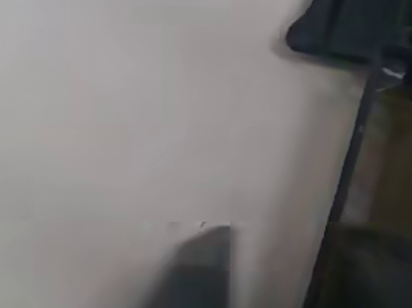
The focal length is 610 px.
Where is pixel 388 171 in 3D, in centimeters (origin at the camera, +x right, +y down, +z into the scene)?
(3.3, 0.3, 11.1)

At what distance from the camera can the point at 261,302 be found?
10.1cm

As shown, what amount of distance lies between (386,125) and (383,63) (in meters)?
0.01

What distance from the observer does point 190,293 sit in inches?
3.31

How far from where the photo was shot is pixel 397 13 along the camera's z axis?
13.3 centimetres

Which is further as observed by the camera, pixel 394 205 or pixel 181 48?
pixel 181 48

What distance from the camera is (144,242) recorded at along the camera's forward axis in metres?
0.11

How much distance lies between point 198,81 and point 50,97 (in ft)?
0.10

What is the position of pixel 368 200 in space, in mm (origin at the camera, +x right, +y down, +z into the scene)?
(29, 8, 108)

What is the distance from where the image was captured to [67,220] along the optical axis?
0.11m

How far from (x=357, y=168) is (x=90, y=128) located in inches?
2.09

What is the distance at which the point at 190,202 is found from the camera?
111mm

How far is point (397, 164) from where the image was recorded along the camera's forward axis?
0.367 feet

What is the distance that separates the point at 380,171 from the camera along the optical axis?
11.1 centimetres

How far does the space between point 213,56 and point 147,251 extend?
0.05 m

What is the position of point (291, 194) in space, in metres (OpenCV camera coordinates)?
(0.016, 0.008, 0.112)

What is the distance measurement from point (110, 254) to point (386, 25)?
0.249ft

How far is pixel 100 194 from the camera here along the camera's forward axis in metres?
0.11
